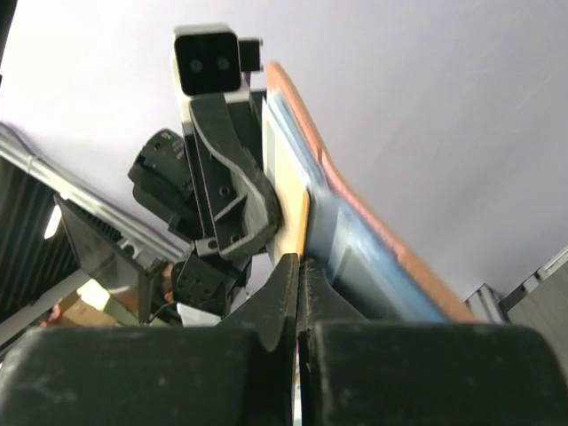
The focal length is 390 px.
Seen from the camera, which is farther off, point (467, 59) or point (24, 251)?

Probably point (24, 251).

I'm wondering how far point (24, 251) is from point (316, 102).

Roughly 391.9 cm.

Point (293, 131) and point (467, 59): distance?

approx 51.4 cm

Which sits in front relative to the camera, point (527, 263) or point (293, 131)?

Point (293, 131) is nearer the lens.

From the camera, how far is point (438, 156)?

59.5 cm from the camera.

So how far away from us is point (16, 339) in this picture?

Depth: 385.6 cm.

